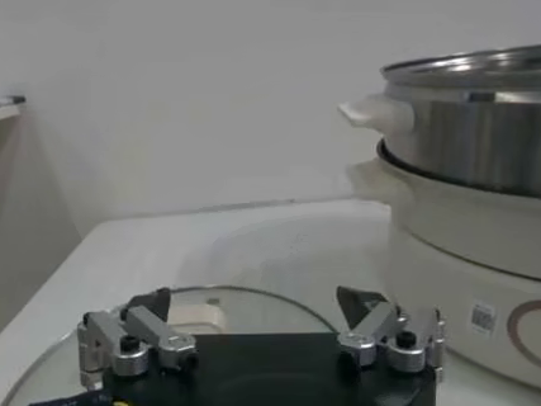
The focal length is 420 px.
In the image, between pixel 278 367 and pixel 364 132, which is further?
pixel 364 132

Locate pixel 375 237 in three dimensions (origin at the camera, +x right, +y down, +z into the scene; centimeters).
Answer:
(13.7, 4.6, 56.4)

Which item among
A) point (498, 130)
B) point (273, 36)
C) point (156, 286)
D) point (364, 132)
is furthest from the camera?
point (364, 132)

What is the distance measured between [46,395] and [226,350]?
0.828 feet

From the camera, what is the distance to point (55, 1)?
58.6cm

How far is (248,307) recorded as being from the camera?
16.60 inches

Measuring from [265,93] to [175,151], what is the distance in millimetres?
172

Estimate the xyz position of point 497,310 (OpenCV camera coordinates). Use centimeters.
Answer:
(15.3, 7.3, 29.7)

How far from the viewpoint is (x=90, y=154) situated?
66.4cm

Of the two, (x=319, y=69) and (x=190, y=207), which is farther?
(x=190, y=207)

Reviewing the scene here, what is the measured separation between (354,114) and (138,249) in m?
0.380

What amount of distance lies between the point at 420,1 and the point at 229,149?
0.349 metres

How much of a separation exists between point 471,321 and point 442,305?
0.023 metres

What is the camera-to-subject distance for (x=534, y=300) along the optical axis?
0.280 m

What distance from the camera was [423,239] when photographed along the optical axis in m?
0.338

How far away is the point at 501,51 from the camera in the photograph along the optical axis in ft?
1.509

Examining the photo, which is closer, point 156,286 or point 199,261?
point 156,286

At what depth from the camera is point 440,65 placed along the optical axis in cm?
44.3

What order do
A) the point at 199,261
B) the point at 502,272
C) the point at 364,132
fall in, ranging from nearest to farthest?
1. the point at 502,272
2. the point at 199,261
3. the point at 364,132

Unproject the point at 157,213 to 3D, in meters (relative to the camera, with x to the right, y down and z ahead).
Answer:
(-0.195, 0.018, 0.702)

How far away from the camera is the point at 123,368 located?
14.9 centimetres

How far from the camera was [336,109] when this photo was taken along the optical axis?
65.6 centimetres

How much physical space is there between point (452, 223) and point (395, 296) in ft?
0.373
